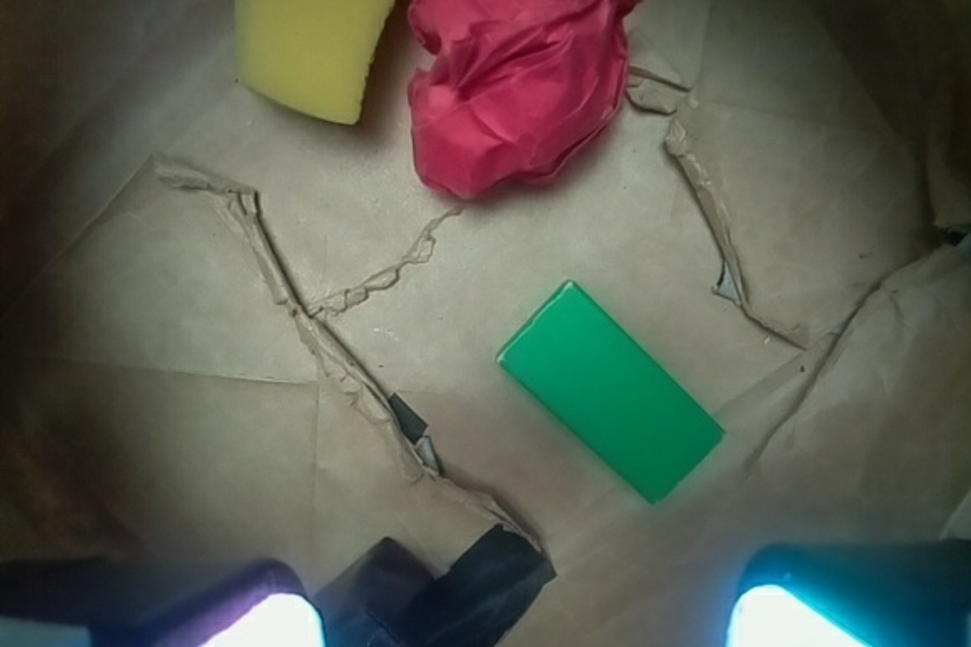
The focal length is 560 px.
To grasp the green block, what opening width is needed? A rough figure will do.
3 centimetres
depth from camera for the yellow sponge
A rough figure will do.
12 centimetres
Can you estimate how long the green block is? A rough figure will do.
6 centimetres
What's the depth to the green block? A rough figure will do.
15 centimetres
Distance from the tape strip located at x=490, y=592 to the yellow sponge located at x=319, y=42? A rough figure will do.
15 centimetres
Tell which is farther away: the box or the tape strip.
the tape strip
